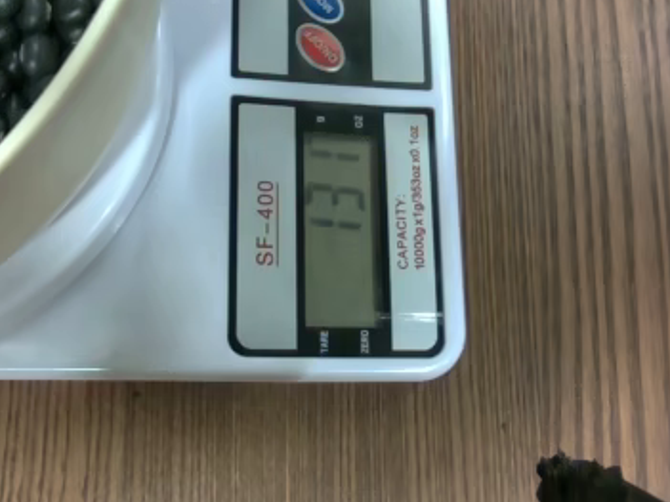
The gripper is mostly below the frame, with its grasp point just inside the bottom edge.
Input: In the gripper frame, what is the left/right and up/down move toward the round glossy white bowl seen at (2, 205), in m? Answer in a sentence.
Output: To line the gripper up with the round glossy white bowl seen at (2, 205) in its own frame, it should move 0.034 m left and 0.044 m up.
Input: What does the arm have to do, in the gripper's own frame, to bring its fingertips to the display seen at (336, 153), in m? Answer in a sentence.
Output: Measured from the fingertips in the gripper's frame, the display seen at (336, 153) lies 0.019 m right, 0.027 m up and 0.090 m forward.
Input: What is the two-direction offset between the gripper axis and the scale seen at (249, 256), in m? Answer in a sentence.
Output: Move the gripper 0.004 m left and 0.006 m up.
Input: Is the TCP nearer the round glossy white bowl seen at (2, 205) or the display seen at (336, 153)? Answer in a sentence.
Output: Closest is the round glossy white bowl.
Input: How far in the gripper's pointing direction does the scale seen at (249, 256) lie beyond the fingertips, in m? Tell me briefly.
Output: About 0.071 m, forward only.
